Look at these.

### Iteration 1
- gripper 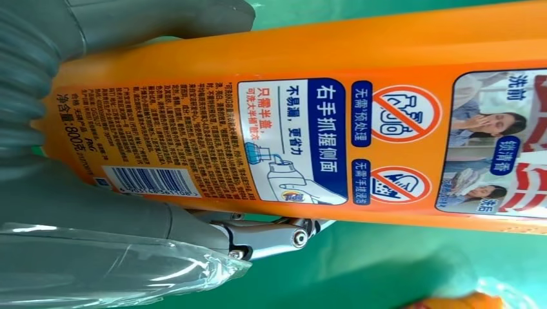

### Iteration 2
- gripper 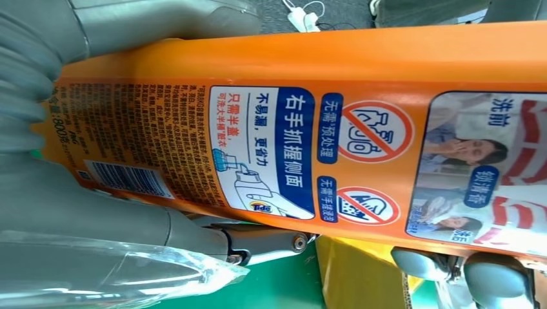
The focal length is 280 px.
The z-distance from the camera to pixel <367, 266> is 24.4 cm.
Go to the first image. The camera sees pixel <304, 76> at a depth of 7.4 cm.
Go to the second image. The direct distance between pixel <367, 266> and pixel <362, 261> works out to 0.6 cm.
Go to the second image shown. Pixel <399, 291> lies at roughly 22.8 cm from the camera.
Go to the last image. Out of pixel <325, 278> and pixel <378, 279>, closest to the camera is pixel <378, 279>.
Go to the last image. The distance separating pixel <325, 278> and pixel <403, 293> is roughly 7.6 cm.
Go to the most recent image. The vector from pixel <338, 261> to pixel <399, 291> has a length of 5.7 cm.
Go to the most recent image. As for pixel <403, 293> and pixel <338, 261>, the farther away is pixel <338, 261>.
